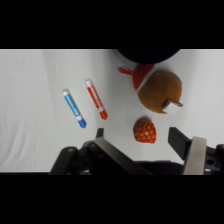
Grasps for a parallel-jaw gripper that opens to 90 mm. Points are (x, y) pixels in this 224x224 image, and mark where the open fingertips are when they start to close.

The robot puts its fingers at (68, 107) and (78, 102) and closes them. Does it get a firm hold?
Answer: Yes

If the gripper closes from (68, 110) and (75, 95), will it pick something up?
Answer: Yes

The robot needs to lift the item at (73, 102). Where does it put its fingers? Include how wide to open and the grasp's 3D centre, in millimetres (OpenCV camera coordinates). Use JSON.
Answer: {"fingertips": [[70, 111], [81, 107]], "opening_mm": 39, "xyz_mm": [-110, -12, 364]}

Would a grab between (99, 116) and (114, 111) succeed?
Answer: No

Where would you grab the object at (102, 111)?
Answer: [[91, 103], [103, 98]]

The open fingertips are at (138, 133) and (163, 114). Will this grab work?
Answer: No

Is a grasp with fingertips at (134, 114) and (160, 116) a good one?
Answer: No

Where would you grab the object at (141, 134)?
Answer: [[129, 135], [157, 124]]

